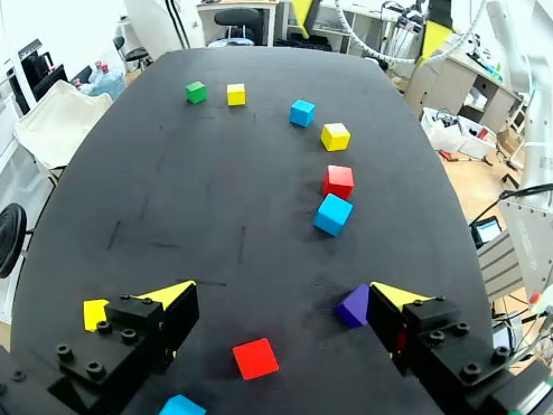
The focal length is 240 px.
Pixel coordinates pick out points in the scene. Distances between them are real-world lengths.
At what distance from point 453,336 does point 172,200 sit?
0.295m

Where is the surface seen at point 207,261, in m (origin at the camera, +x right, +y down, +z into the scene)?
(-0.072, 0.057, 0.236)

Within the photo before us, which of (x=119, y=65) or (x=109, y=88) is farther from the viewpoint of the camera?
(x=119, y=65)

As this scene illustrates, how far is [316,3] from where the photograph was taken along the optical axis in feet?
0.432

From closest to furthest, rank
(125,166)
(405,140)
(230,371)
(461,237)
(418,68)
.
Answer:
(230,371)
(461,237)
(125,166)
(405,140)
(418,68)

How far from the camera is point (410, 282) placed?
0.230 meters

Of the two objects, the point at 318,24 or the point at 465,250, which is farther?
the point at 318,24

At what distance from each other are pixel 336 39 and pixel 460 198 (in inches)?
88.23

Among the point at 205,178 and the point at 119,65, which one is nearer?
the point at 205,178

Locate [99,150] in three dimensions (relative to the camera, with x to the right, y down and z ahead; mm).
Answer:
(-315, -98, 321)

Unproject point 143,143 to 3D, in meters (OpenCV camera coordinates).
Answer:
(-0.217, -0.102, 0.331)

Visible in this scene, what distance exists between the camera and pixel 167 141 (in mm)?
335

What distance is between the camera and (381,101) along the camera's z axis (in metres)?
0.444

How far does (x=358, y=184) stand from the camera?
0.306m

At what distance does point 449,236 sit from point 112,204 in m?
0.467

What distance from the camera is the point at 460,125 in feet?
4.787

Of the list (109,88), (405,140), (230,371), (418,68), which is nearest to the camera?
(230,371)

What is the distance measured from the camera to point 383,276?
23.4 cm

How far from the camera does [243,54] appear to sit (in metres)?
0.549

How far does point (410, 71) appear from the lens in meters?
1.848

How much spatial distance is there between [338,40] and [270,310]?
300.7cm

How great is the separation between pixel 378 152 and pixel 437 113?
1.755 meters

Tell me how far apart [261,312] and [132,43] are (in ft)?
10.866
